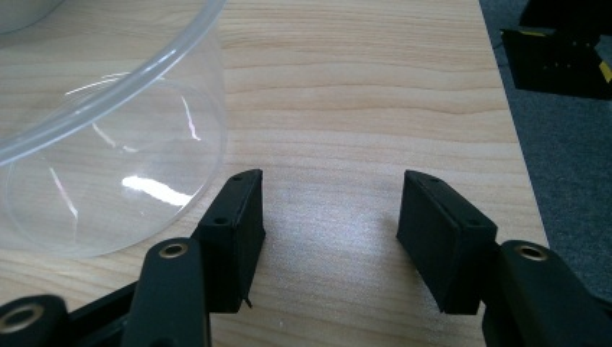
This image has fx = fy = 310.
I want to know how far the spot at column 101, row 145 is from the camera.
~12.7 centimetres
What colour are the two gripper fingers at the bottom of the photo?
Black
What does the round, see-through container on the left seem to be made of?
Clear plastic
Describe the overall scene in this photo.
A robot gripper with two open fingers is held over a tabletop with a pale wood-grain surface. A round container stands on the left, and the space between the fingers is empty. Beyond the right edge of the table, the floor and some dark equipment can be seen.
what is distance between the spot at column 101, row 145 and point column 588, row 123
~132.0 centimetres
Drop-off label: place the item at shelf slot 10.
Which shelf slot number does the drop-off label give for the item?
The label gives shelf slot 10.
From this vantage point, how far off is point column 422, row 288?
~10.1 centimetres
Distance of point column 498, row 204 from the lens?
~11.7 centimetres
